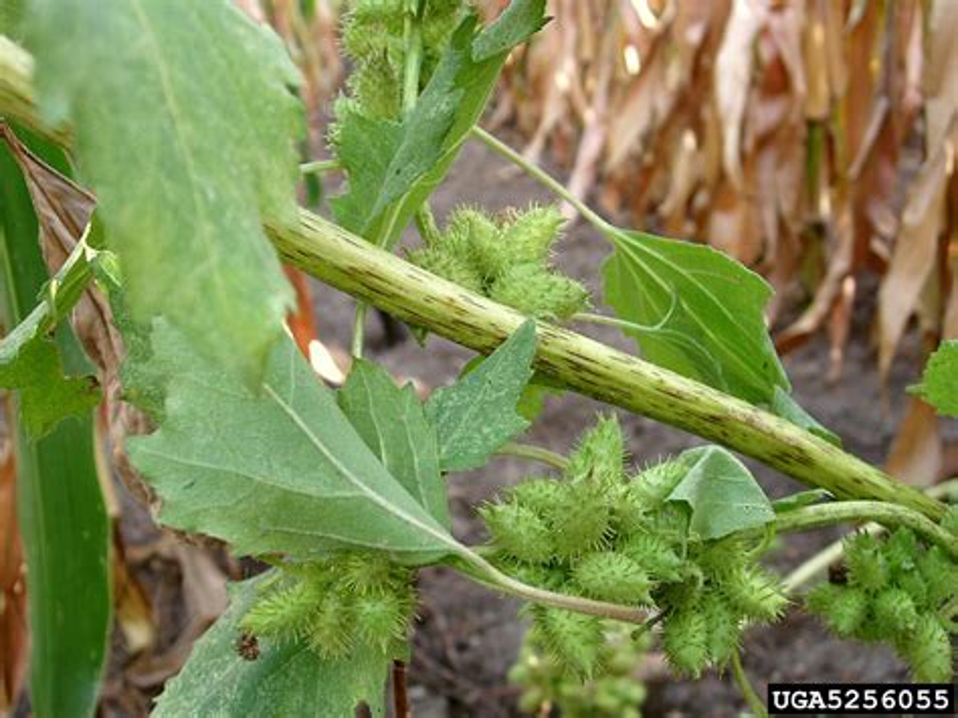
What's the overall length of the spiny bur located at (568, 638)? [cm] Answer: 2.2 centimetres
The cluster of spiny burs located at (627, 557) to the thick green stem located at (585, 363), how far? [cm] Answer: 5.3 centimetres
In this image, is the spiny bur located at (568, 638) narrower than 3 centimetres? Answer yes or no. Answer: yes
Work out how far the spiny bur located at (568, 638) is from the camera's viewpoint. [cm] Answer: 49.6 centimetres
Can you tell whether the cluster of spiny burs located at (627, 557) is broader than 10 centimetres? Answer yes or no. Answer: no
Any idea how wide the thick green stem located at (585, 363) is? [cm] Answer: 1.2 centimetres
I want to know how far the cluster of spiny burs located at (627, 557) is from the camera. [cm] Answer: 50.2 centimetres
